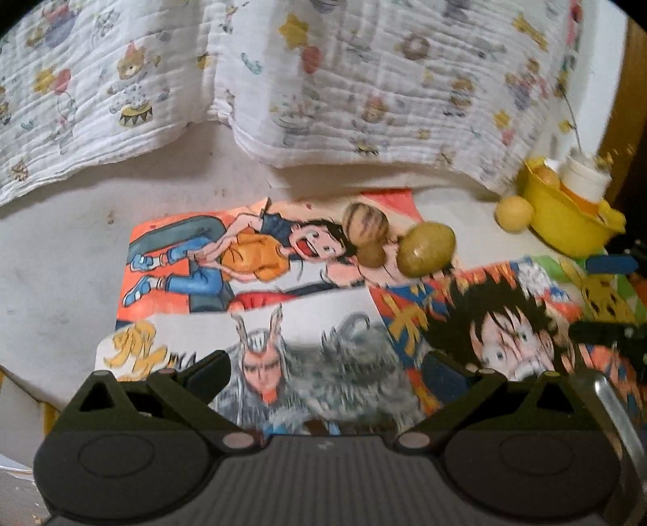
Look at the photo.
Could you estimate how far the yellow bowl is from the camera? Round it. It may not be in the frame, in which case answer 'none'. 34 centimeters
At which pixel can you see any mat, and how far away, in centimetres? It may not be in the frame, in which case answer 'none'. x=251, y=323, 25 centimeters
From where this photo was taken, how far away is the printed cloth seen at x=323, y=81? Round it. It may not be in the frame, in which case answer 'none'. 23 centimeters
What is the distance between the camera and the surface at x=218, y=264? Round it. 29 centimeters
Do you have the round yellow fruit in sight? yes
